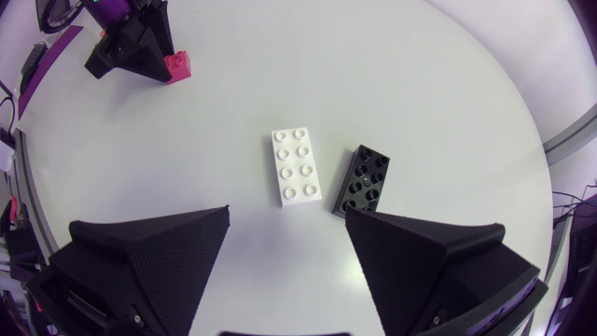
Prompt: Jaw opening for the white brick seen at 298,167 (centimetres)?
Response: 3.0 centimetres

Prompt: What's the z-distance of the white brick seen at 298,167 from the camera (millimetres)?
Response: 168 millimetres

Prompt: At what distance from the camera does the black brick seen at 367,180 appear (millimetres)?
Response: 167 millimetres

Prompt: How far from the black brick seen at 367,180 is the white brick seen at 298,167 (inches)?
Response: 2.3 inches

